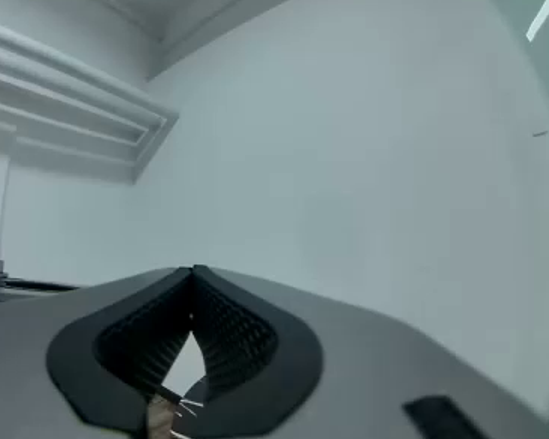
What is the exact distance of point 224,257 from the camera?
3.974 ft

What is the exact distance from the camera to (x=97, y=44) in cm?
102.8

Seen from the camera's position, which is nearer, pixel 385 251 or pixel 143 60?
pixel 385 251

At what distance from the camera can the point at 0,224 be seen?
65.8cm

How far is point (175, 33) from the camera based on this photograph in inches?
60.09

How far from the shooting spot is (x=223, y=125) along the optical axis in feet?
4.01

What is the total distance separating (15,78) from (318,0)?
180.3cm

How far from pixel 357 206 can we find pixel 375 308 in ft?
1.37

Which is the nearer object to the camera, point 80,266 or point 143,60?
point 80,266

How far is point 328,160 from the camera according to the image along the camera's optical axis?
1031mm

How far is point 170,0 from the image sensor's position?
4.380 feet

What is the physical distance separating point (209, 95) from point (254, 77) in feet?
1.07

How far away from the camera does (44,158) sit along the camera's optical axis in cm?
86.4

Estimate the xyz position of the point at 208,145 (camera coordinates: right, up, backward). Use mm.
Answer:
(-380, 437, -1260)

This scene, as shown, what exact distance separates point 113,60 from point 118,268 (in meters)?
1.66

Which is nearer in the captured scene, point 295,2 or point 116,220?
point 295,2

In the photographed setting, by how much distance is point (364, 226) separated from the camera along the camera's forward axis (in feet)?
3.23

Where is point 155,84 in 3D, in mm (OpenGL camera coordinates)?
(-930, 1092, -1457)

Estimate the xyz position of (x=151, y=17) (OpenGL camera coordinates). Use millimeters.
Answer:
(-1082, 1955, -1412)

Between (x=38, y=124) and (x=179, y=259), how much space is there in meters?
1.25

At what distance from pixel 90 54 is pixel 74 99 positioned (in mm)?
497
